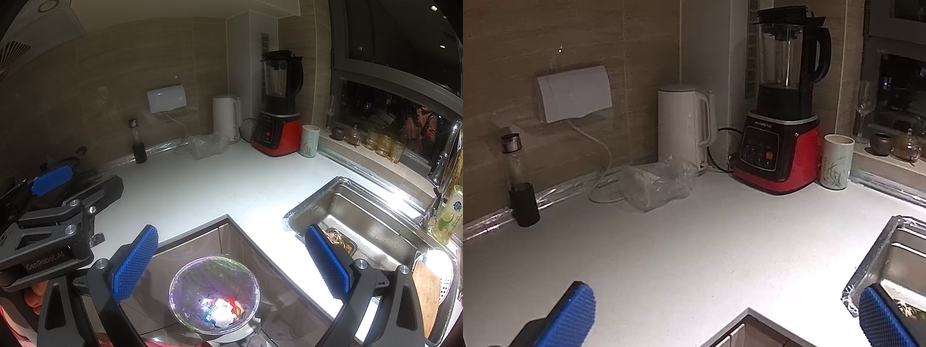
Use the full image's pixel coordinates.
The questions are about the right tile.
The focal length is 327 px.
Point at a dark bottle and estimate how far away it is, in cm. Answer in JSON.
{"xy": [520, 184], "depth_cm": 66.5}
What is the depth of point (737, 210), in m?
0.78
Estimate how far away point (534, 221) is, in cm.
69.6
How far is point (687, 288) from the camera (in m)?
0.54
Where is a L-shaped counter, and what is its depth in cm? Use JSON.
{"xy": [679, 258], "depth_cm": 61.2}
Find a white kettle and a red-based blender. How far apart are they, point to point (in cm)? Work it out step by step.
White kettle: at (682, 128), depth ~ 86.9 cm
Red-based blender: at (782, 125), depth ~ 79.4 cm
Difference in the image plane ~ 26.1 cm
Depth difference = 86.9 - 79.4 = 7.5 cm
Distance = sqrt(difference in the image plane**2 + depth difference**2) = sqrt(26.1**2 + 7.5**2) = 27.2 cm
